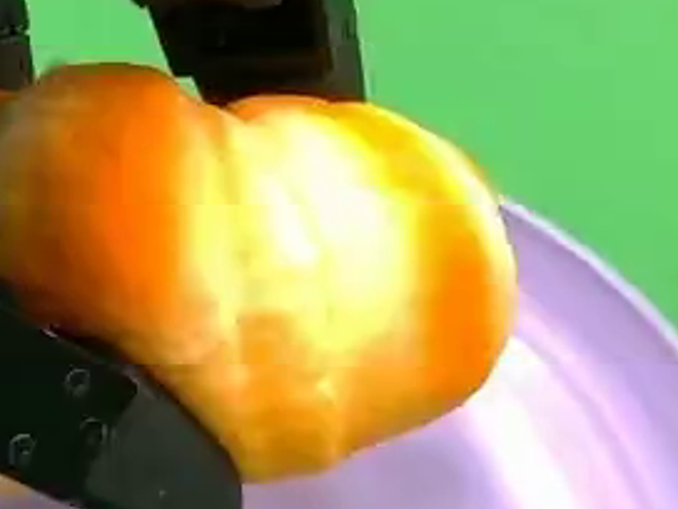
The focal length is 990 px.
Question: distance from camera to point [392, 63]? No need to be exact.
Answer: 37 centimetres

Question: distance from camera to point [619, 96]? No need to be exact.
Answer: 37 centimetres

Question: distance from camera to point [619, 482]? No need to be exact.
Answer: 21 centimetres

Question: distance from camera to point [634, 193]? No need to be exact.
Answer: 32 centimetres

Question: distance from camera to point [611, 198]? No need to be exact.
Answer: 31 centimetres

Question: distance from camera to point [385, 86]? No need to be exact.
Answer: 35 centimetres

